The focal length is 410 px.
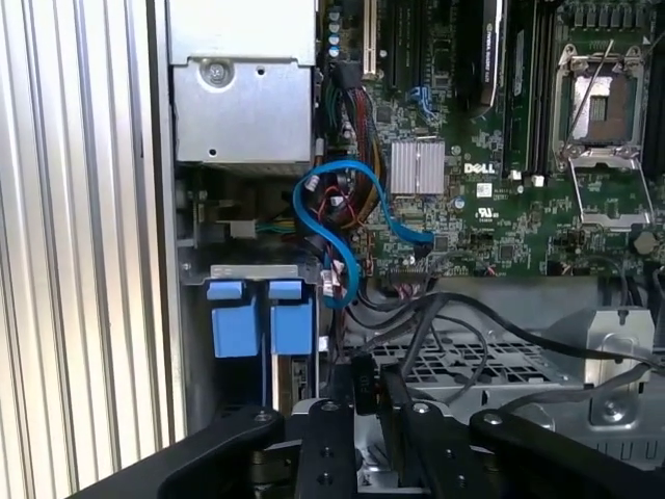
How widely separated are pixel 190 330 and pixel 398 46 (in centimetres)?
26.5

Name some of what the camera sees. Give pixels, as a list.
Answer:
- blue data wire (314, 222)
- black wire connector (369, 381)

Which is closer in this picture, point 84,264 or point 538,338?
point 538,338

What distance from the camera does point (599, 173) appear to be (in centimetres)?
35.2

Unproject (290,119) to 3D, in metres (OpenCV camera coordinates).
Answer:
(-0.019, -0.063, 0.192)

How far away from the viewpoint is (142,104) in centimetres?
34.5

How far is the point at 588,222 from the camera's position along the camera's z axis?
1.167 feet

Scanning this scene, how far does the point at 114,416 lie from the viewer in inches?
14.74

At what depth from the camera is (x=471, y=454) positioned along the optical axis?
0.083 m

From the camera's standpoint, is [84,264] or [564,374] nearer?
[564,374]

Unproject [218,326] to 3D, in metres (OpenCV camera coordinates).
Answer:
(-0.058, 0.037, 0.210)

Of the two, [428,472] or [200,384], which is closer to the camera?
[428,472]

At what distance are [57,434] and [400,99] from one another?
0.423 meters

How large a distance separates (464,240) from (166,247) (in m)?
0.249

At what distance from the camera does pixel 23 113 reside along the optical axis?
1.104ft

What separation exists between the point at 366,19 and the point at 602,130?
0.218 metres

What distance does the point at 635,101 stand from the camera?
1.124 feet

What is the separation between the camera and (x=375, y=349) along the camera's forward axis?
35.5 centimetres
